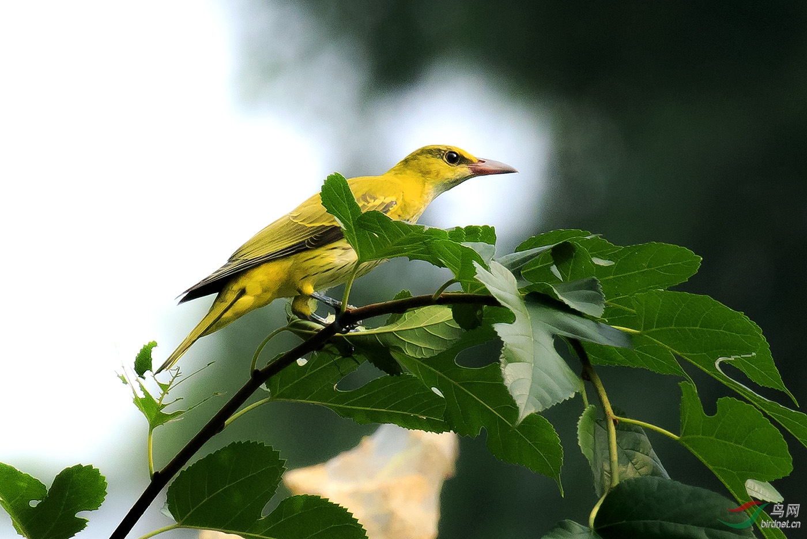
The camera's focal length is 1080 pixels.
Q: How far into the scene is the green leaf at (691, 337), counting from the camera? Round it.
A: roughly 0.65 metres
Q: How far back from the lens is the leaf stem at (605, 405)? Round it.
A: roughly 0.63 metres
Q: What's the range from the camera to the surface at (451, 388)? Round it.
A: roughly 0.72 metres
Q: How far off is the surface at (334, 189) from whoever took this picture? Round it.
A: roughly 0.66 metres
